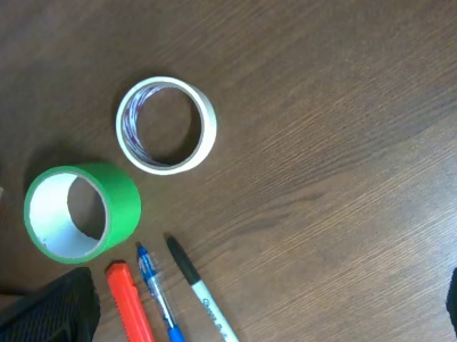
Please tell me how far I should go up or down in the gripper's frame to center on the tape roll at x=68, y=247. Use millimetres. Down: 159 mm
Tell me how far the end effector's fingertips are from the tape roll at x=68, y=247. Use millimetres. Approximately 331 mm
